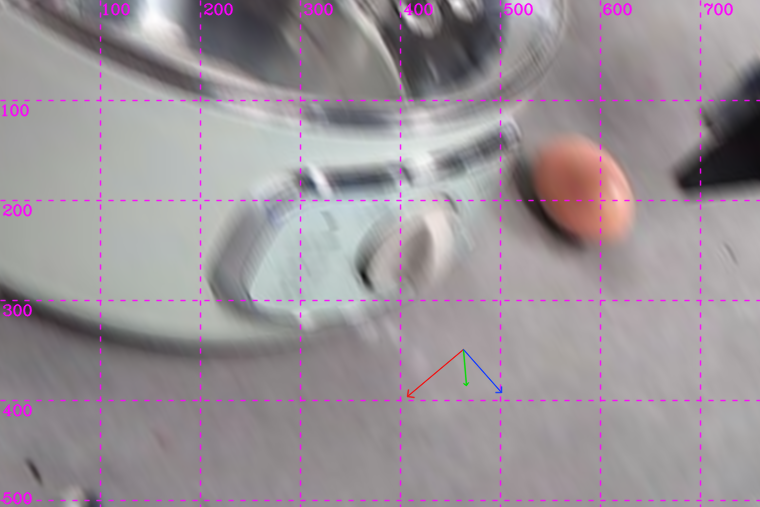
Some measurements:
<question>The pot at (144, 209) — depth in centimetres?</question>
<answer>29.9 centimeters</answer>
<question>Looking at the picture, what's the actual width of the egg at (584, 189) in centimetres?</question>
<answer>4.3 centimeters</answer>
